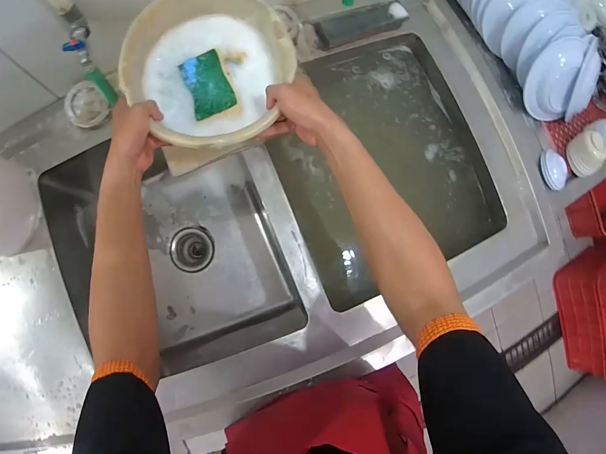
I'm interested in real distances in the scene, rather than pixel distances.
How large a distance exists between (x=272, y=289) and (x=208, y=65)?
0.585m

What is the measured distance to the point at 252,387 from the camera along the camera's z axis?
1.916ft

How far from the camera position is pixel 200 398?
0.576 m

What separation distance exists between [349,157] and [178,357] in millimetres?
726

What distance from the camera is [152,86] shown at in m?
0.492

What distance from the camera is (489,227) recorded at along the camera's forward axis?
72.1 centimetres

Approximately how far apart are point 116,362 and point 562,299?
187.5 centimetres

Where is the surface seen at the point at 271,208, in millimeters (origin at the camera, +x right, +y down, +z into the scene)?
(-53, -31, 628)

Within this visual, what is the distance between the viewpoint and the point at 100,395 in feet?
0.949

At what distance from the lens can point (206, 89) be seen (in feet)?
1.609

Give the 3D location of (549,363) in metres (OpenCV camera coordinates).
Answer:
(1.275, 0.697, 1.465)

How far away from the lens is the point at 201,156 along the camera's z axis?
22.55 inches

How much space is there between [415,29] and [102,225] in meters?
0.713

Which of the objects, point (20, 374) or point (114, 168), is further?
point (20, 374)

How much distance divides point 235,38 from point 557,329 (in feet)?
6.265

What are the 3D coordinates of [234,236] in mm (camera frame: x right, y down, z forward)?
(-174, 24, 925)

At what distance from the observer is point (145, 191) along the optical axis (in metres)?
0.908

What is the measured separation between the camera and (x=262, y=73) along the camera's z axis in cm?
51.5

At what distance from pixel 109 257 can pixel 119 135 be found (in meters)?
0.150
